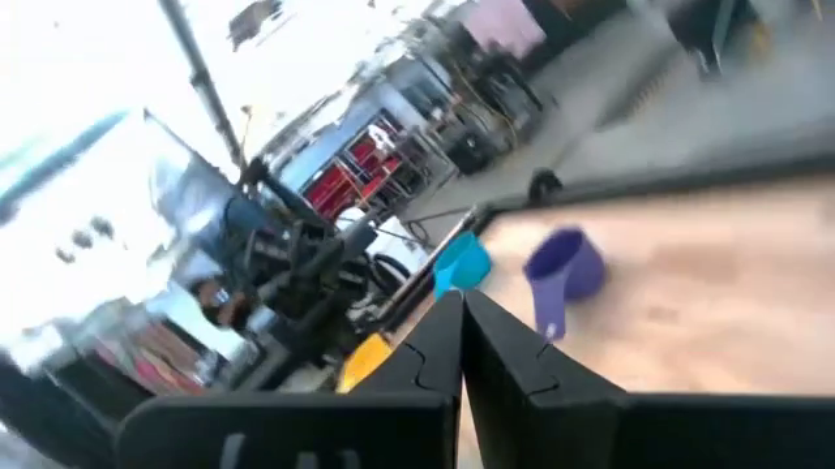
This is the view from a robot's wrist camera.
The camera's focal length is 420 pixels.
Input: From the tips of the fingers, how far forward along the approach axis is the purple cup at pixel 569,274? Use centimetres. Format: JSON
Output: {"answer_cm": 26.7}
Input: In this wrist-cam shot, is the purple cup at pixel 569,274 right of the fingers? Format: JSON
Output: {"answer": true}
